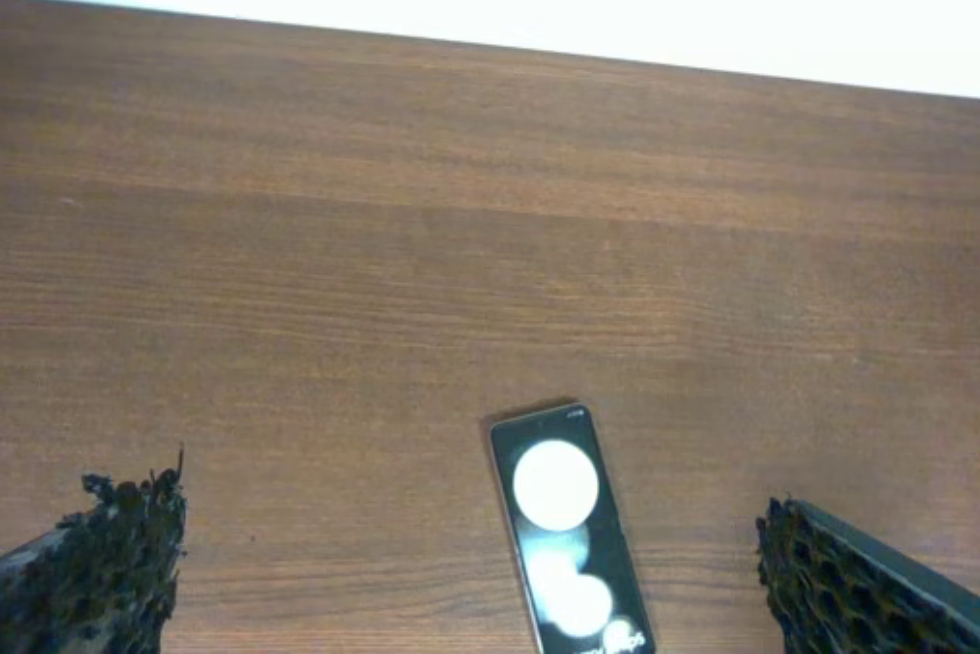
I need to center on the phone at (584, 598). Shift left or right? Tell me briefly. My answer: right.
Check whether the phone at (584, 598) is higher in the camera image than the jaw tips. No.
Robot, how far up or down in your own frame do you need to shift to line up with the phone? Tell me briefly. Go 26.6 centimeters down.
